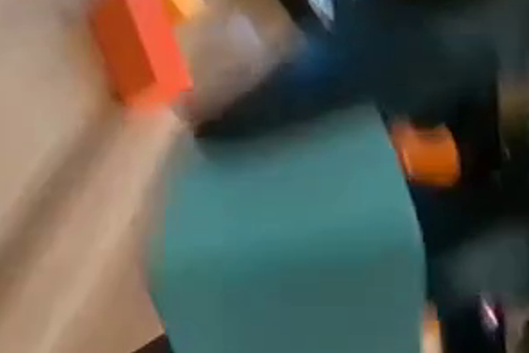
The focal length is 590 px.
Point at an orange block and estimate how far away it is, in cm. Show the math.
Location: (147, 70)
Edges: (103, 54), (172, 30)
Size in pixels = sqrt((172 - 103)^2 + (54 - 30)^2) = 73 px
True size: about 3.9 cm
Distance = focal length * true size / size in pixels = 590 * 3.9 / 73 = 31.5 cm
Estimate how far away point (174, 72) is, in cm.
30.9
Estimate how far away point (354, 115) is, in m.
0.08
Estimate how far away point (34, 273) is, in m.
0.24
